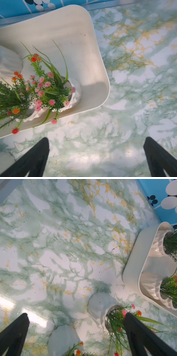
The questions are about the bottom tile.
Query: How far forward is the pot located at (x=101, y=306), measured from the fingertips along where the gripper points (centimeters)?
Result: around 13.4 centimeters
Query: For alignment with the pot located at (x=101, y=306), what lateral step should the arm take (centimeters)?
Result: right 7.6 centimeters
